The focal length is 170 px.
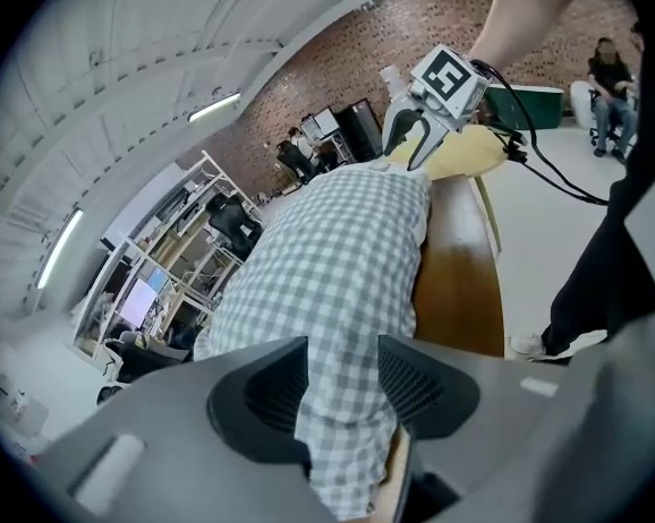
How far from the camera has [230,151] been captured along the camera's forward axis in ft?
11.732

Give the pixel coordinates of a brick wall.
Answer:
[350, 63]

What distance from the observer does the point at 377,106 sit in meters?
2.104

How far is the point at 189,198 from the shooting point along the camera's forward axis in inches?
84.75

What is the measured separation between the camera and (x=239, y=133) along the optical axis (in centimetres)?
315.7

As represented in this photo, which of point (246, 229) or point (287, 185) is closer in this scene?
point (246, 229)

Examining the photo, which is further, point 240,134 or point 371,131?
point 240,134

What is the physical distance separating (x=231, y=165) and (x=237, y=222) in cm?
324.5

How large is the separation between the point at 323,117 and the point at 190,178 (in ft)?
8.059

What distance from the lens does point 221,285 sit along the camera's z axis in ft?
8.607

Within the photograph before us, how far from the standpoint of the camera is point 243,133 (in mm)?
3139

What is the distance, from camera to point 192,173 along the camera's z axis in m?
2.253

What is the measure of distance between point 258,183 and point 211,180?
183.3cm

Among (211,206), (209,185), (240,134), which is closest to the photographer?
(211,206)

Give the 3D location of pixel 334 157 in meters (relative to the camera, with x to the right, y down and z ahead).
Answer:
(0.113, -1.763, 2.666)

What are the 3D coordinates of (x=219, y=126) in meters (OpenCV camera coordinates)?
(-2.266, -2.745, 2.654)

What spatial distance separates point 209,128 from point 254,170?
1.489 meters

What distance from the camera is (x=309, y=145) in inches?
94.90
